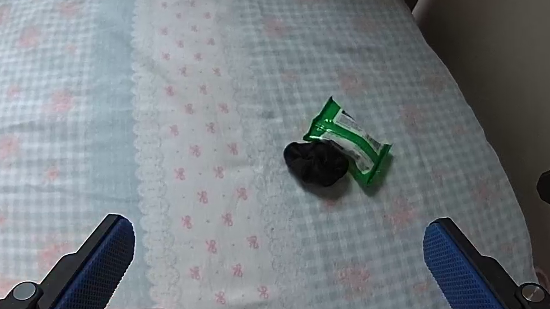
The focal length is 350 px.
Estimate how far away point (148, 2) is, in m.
0.540
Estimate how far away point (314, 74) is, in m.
0.525
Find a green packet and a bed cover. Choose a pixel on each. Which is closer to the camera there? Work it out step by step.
Green packet: at (331, 125), depth ≈ 44.0 cm
Bed cover: at (14, 110), depth ≈ 39.5 cm
Compare the depths: 39.5 < 44.0
Closer to the camera: bed cover
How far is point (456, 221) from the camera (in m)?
0.434
